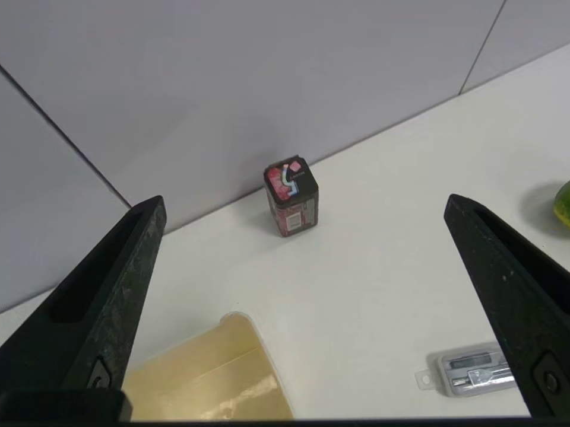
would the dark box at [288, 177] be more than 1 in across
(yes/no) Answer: Yes.
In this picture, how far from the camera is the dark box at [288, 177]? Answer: About 0.347 m.
